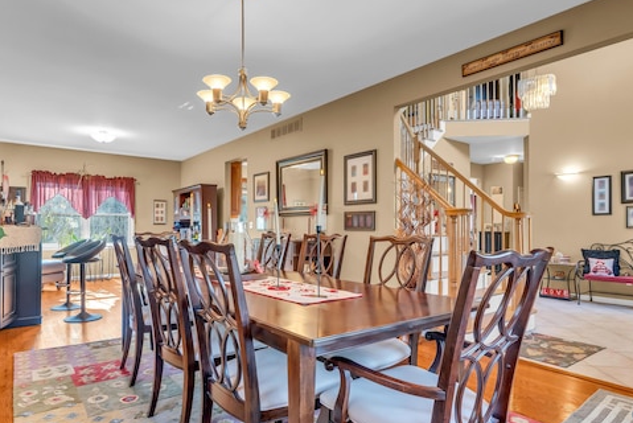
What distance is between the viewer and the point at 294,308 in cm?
172

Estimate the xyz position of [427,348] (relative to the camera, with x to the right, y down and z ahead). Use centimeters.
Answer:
(99, 123, 366)

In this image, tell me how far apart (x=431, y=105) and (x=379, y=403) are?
5.16 m

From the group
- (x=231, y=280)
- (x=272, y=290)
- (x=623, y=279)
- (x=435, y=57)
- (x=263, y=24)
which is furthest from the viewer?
(x=623, y=279)

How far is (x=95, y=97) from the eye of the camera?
4.69 m

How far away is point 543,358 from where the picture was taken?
3.36 meters

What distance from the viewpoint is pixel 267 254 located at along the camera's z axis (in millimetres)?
3759

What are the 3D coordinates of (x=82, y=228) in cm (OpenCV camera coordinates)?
(-472, 34, 781)

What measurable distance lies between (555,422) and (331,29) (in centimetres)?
305

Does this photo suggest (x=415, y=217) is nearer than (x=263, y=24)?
No

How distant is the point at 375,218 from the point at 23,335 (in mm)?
3858

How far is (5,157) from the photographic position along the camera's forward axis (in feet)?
22.9

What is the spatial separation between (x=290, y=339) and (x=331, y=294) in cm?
79

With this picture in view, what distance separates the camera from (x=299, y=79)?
4.37 meters

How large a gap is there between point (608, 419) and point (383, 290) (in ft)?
4.69

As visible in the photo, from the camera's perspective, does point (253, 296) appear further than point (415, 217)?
No

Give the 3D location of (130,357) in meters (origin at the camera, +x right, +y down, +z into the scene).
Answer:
(-1.54, 1.20, 3.18)

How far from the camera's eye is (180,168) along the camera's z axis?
9125 millimetres

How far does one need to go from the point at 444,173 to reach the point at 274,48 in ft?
11.0

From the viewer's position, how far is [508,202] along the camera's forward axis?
389 inches

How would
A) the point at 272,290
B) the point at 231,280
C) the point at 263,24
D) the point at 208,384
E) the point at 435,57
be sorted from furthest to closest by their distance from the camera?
1. the point at 435,57
2. the point at 263,24
3. the point at 272,290
4. the point at 208,384
5. the point at 231,280

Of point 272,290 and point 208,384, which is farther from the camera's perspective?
point 272,290

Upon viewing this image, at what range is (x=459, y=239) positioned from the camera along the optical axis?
13.3ft
